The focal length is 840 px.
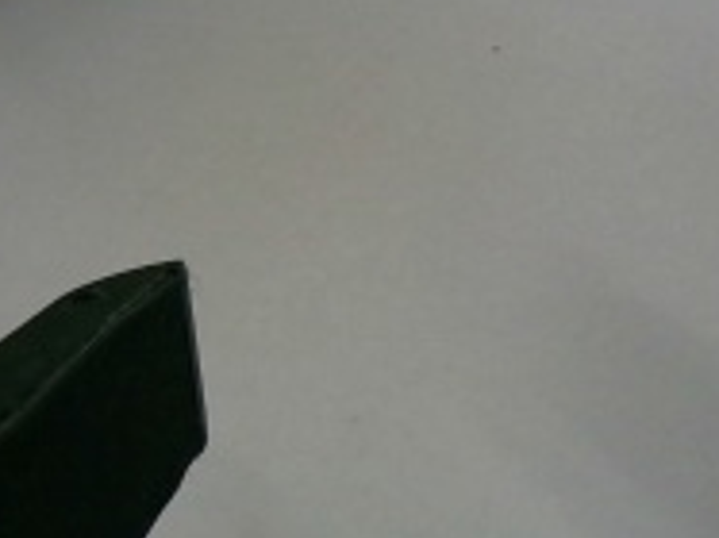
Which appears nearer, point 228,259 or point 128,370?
point 128,370

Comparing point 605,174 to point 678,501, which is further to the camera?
point 605,174

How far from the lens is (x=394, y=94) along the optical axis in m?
0.24

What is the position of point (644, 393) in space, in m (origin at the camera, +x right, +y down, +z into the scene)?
(0.054, 0.024, 0.154)

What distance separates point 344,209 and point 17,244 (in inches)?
4.21

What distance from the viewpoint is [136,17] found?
323mm

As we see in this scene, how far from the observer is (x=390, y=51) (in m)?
0.25

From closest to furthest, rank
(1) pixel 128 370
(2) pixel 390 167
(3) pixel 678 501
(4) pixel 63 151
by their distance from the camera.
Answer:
(1) pixel 128 370, (3) pixel 678 501, (2) pixel 390 167, (4) pixel 63 151

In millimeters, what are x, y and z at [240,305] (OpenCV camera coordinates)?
(-27, 9, 214)

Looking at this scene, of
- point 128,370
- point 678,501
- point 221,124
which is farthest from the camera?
point 221,124

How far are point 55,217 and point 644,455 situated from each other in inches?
7.50

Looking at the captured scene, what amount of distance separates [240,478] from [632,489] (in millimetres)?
82

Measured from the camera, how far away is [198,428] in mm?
96

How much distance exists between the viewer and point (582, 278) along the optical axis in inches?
6.88

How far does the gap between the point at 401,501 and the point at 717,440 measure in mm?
61

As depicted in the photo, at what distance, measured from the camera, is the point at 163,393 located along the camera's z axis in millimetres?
89

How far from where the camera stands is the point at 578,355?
0.540 ft

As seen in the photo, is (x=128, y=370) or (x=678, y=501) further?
(x=678, y=501)

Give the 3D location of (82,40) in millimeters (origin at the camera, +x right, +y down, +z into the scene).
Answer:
(-99, -85, 329)

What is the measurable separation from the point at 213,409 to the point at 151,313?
0.11m

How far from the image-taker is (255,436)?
7.43 inches

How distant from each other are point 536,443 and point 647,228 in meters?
0.05

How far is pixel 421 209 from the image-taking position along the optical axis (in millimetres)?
206
